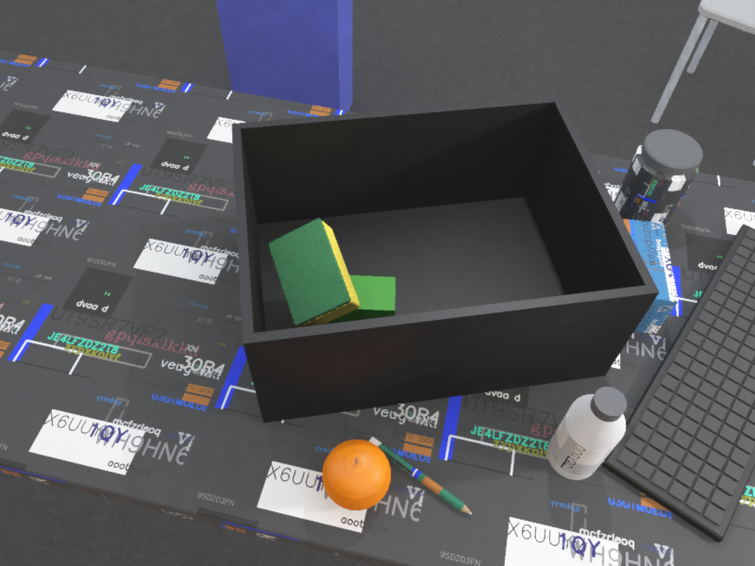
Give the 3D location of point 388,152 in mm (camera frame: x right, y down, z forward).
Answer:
(14, -164, 828)

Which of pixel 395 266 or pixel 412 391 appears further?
pixel 395 266

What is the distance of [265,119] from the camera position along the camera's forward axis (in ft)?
3.368

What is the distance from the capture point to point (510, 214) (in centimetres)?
92.0

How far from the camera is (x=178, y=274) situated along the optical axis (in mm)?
845

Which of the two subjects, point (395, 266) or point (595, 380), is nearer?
point (595, 380)

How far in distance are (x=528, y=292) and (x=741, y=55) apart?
2472mm

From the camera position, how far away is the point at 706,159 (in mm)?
2333

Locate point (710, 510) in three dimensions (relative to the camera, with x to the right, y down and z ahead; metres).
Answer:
(0.338, 0.231, 0.669)

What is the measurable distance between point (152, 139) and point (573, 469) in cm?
74.7

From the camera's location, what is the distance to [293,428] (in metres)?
0.726

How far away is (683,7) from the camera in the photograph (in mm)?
2914

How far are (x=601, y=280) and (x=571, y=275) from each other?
80 millimetres

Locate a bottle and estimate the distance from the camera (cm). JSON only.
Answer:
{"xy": [588, 433], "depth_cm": 62.6}

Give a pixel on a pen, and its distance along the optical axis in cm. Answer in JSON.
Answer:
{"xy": [421, 477], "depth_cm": 68.9}

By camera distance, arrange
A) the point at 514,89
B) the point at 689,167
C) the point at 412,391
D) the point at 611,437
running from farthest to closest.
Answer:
the point at 514,89
the point at 689,167
the point at 412,391
the point at 611,437

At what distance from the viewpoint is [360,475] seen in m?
0.633

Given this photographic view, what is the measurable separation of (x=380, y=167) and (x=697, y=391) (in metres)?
0.462

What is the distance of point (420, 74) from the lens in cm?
257.1
